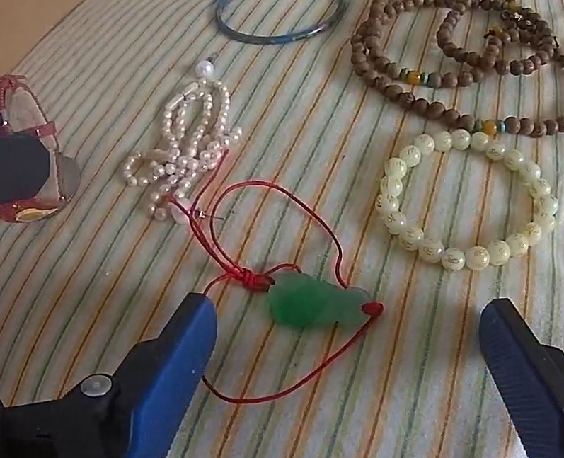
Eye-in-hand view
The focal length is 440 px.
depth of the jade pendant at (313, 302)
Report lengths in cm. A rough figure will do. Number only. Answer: 13
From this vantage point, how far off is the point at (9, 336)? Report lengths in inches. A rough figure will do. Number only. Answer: 5
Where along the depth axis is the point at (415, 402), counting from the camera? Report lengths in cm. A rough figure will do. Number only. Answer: 11
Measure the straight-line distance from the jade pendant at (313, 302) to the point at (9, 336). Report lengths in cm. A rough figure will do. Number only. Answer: 11
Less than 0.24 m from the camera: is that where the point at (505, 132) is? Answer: Yes
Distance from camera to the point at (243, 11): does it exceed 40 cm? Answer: No
